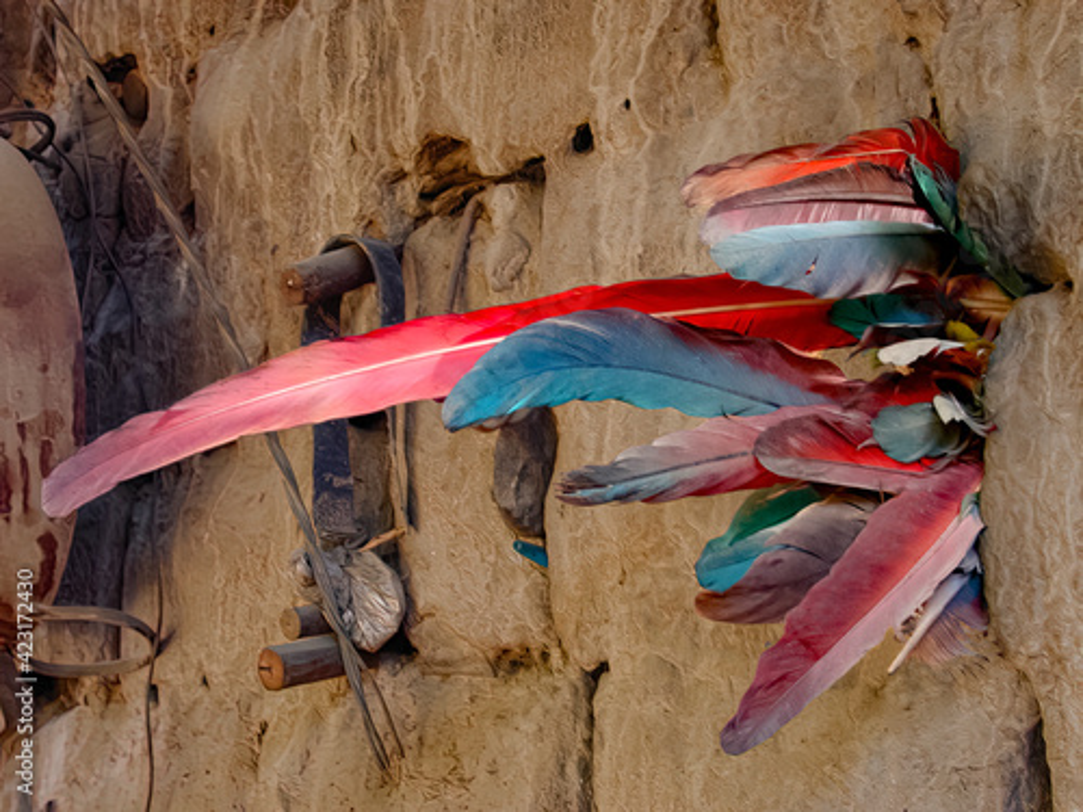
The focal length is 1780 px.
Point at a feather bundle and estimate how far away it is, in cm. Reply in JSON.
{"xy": [728, 380], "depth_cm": 85.6}
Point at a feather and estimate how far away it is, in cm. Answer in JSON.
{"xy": [401, 373], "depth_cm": 89.0}
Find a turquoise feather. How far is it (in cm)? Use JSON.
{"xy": [640, 371], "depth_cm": 83.8}
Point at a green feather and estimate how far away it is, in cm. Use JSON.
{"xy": [960, 230], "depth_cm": 84.1}
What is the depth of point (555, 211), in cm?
116.3
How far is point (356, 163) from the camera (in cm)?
132.3
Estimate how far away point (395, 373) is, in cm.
89.2
